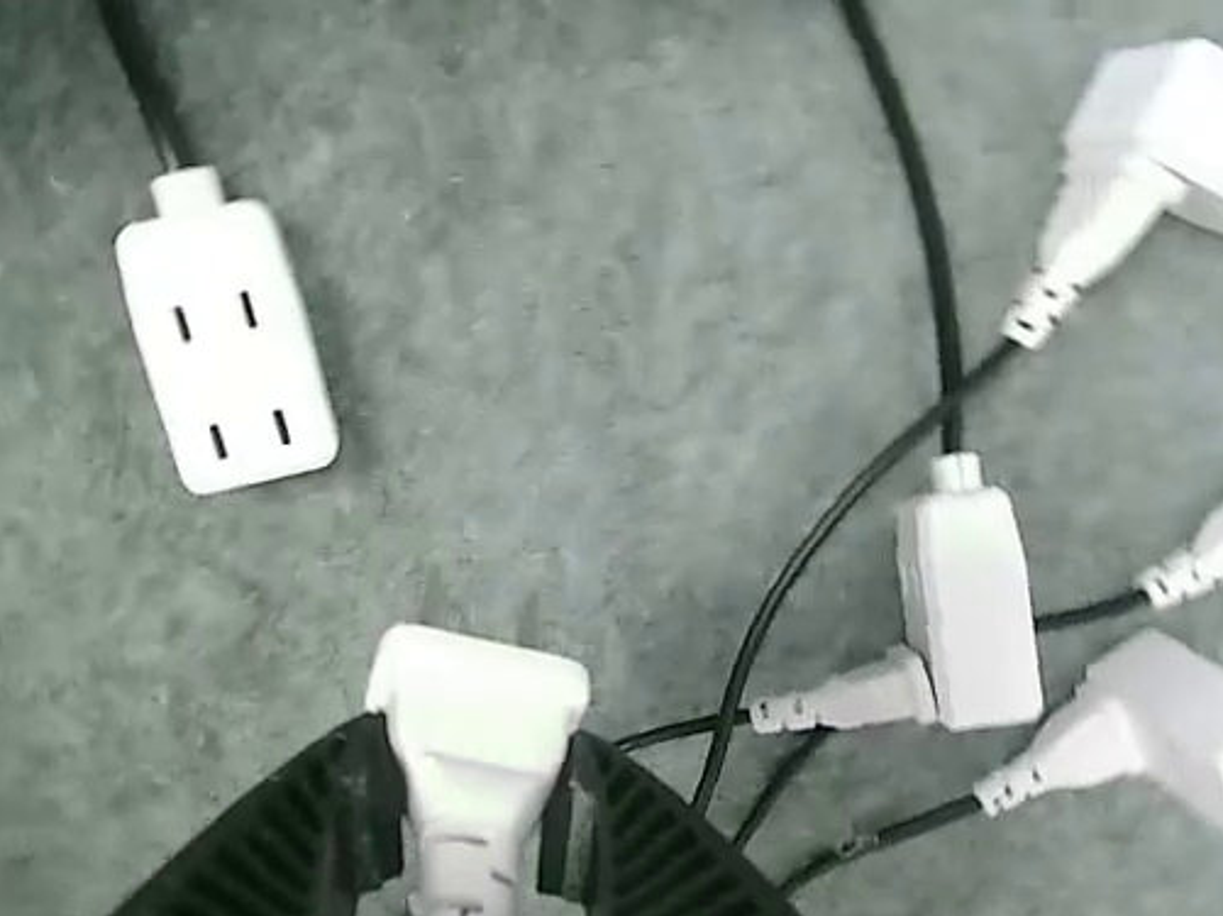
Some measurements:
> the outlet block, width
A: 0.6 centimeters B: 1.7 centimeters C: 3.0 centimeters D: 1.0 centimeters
C: 3.0 centimeters
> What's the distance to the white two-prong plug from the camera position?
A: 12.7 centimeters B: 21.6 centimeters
A: 12.7 centimeters
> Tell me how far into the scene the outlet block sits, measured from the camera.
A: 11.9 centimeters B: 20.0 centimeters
B: 20.0 centimeters
